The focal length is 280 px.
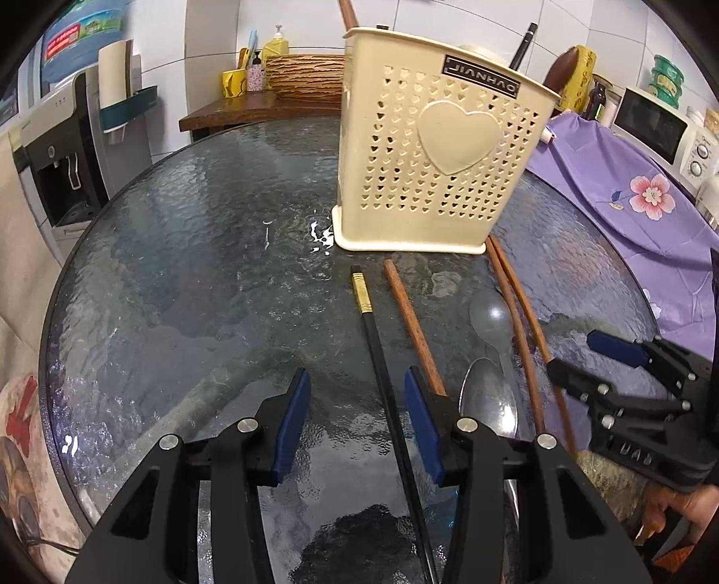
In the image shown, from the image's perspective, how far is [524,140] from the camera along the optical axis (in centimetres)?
13.9

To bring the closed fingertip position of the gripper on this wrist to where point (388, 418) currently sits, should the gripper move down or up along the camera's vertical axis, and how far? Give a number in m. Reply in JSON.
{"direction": "down", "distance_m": 0.024}

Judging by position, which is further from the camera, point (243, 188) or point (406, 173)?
point (243, 188)

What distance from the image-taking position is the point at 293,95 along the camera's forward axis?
22.16 inches

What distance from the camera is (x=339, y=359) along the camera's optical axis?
15.0 centimetres

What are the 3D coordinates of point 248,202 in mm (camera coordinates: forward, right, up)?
(238, -107, 96)

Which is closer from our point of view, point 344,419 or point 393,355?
point 344,419

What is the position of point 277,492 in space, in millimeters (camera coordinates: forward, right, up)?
(101, -38, -88)

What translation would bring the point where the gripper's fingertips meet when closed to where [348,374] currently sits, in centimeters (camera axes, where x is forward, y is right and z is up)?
(1.4, -0.5, -0.4)

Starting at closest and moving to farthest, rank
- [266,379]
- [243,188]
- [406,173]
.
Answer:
[266,379], [406,173], [243,188]

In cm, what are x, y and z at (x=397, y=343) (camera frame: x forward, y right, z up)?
(16.1, 2.3, -2.5)

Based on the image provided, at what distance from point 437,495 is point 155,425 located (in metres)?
0.151

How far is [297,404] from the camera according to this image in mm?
94

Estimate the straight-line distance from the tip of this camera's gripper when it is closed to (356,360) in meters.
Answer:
0.020

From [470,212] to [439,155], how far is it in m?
0.059

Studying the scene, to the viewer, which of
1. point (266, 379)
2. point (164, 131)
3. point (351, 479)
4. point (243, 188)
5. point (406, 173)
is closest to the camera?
point (351, 479)

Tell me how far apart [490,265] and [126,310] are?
11.54 inches

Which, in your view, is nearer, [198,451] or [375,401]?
[198,451]

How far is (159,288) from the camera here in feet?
0.535

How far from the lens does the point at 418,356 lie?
15.6cm

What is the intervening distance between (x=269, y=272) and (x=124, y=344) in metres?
0.117

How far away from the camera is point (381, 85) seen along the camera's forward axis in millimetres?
111

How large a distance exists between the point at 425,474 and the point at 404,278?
0.130 m

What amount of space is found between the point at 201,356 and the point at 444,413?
132mm

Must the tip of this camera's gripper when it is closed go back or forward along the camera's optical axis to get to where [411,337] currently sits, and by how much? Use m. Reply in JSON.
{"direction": "forward", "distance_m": 0.033}

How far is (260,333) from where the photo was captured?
0.154m

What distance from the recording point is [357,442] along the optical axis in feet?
0.400
